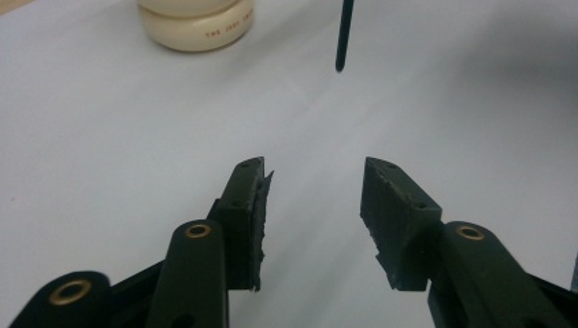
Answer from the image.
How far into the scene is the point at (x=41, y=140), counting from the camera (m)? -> From the lens, the point at (x=41, y=140) is about 0.216 m away.
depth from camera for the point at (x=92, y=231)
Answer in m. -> The distance from the camera to the point at (x=92, y=231) comes out to 0.180 m.
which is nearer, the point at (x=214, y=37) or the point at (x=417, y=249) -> For the point at (x=214, y=37) versus the point at (x=417, y=249), closer to the camera is the point at (x=417, y=249).
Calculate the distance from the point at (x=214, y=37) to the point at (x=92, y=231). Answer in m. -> In the real scene, the point at (x=214, y=37) and the point at (x=92, y=231) are separated by 0.172 m, point to point.
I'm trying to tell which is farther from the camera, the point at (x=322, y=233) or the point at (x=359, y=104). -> Of the point at (x=322, y=233) and the point at (x=359, y=104), the one sitting further away is the point at (x=359, y=104).
